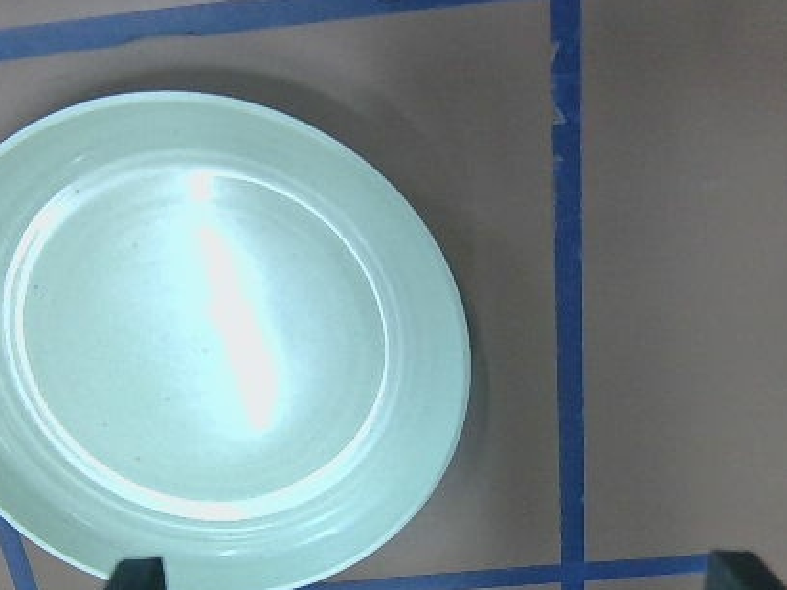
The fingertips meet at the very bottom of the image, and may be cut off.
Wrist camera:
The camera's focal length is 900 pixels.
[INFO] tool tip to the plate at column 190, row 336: 19.6 cm.
